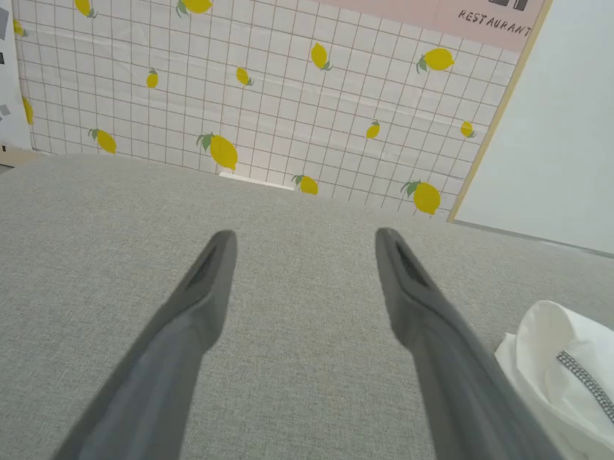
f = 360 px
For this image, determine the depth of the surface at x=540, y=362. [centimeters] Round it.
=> 26cm
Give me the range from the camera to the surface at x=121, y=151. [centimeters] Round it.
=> 101cm
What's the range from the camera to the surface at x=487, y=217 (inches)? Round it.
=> 49in
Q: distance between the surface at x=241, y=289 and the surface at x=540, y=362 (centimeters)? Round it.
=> 23cm
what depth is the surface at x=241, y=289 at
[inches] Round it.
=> 12in
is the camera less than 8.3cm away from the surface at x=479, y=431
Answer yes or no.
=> yes
